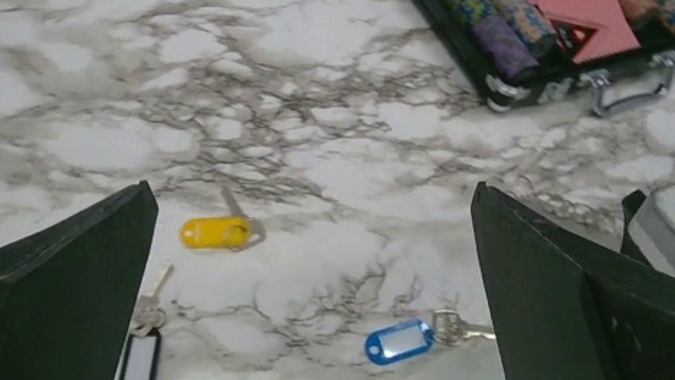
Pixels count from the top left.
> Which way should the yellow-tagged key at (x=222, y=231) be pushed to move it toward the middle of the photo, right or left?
Right.
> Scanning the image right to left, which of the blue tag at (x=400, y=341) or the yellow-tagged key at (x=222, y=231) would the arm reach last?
The yellow-tagged key.
